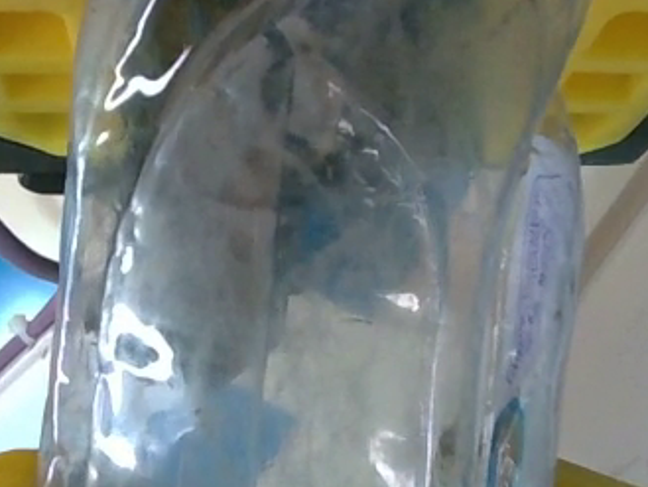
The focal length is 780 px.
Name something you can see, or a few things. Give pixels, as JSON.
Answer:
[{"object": "crumpled clear bottle", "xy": [282, 330]}]

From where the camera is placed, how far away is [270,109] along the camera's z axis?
0.237 ft

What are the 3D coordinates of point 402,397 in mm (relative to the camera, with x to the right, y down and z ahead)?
(7, 14, 70)

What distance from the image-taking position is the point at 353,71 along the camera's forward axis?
0.073m

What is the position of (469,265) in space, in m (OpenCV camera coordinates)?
(0.013, 0.002, 0.072)

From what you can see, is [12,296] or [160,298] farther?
[12,296]

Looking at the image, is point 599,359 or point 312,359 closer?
point 312,359

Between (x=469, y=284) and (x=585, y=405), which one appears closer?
(x=469, y=284)

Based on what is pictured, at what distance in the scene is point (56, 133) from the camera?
107mm

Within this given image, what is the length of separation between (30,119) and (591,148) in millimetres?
83

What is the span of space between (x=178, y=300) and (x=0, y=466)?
31mm

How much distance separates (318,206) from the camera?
0.236 ft

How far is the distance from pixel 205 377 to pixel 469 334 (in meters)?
0.024

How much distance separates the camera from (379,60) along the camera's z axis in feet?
0.241

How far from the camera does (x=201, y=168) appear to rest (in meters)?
0.072

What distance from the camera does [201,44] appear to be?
7.3cm

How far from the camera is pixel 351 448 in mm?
70
